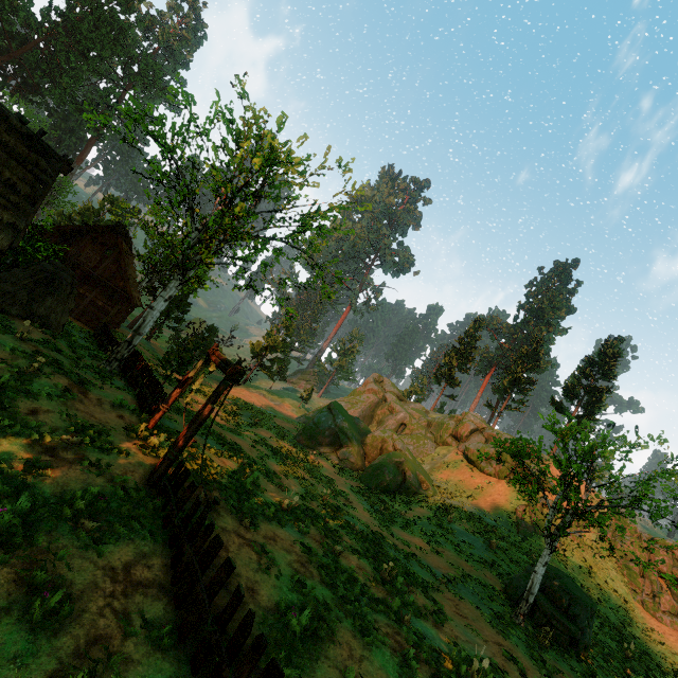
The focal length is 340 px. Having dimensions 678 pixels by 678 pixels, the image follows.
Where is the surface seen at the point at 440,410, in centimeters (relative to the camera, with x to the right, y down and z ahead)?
(1938, 1370, 6494)

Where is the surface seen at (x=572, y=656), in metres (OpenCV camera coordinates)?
(10.29, 13.97, 14.93)

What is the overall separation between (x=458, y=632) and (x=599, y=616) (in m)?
16.2

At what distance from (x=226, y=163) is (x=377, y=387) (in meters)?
38.2

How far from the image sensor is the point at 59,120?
6550 cm

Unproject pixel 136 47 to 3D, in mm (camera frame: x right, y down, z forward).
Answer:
(-38637, -55584, 64562)

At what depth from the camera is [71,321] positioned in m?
24.8

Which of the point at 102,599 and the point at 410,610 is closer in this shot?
the point at 102,599

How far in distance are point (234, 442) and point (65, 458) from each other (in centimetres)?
1035

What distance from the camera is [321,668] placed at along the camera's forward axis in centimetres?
680

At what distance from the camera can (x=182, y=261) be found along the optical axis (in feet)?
56.0

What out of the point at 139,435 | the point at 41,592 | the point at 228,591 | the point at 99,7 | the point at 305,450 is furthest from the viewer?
the point at 99,7

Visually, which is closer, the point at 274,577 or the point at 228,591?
the point at 228,591

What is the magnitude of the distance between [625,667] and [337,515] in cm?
1562

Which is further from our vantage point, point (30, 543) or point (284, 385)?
point (284, 385)

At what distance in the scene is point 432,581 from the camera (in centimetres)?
1538

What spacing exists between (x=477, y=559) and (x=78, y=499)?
68.2 feet

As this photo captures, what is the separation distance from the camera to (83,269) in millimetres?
26375

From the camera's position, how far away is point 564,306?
2510 inches

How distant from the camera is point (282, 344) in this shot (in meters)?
49.2

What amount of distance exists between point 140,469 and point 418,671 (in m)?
8.69

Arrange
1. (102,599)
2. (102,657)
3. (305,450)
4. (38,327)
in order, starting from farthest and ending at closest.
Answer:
(305,450)
(38,327)
(102,599)
(102,657)

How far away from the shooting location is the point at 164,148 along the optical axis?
1661 centimetres
